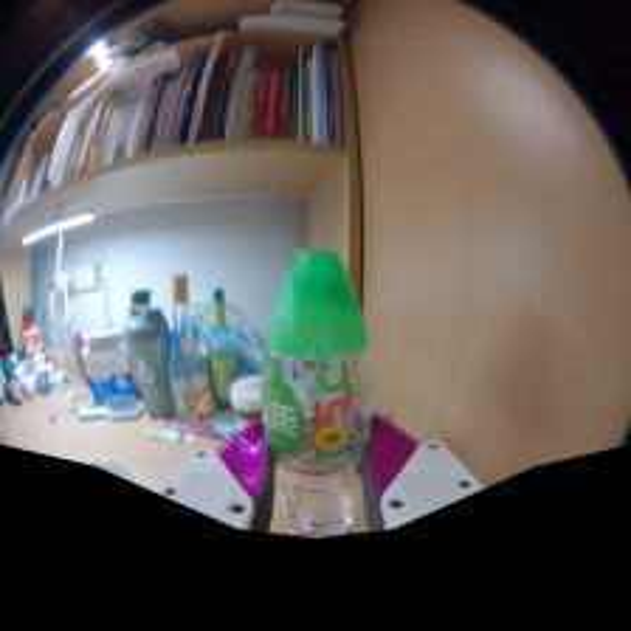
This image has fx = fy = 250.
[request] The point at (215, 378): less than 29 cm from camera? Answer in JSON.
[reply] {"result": false}
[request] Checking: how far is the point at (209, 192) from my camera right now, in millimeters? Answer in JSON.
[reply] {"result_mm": 454}
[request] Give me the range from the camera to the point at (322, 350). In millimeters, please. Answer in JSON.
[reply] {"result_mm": 89}
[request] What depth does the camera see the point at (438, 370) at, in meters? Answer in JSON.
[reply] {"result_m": 0.195}
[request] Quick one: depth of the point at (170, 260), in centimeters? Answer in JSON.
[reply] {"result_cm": 59.7}
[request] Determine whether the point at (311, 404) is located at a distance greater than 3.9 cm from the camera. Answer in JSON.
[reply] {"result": true}
